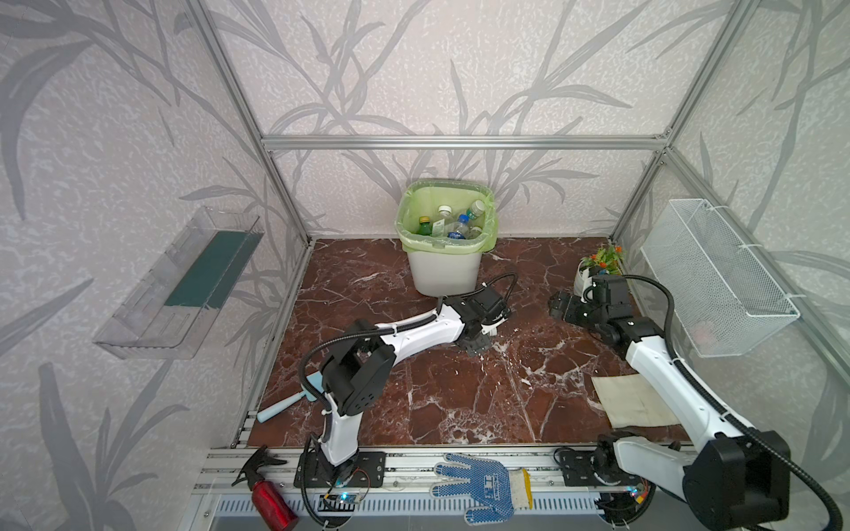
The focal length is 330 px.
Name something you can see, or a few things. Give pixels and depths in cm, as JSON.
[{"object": "green bottle yellow cap", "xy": [426, 228], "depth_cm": 103.2}, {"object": "green bin liner bag", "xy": [418, 198], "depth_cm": 96.8}]
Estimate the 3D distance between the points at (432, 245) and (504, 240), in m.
0.497
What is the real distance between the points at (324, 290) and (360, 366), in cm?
63.4
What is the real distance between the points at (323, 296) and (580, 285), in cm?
81.8
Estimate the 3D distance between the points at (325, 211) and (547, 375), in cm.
93.3
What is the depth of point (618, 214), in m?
1.210
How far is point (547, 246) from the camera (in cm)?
122.1
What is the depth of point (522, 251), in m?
1.204
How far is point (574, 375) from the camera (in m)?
0.902
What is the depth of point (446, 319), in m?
0.609
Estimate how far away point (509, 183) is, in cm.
112.0
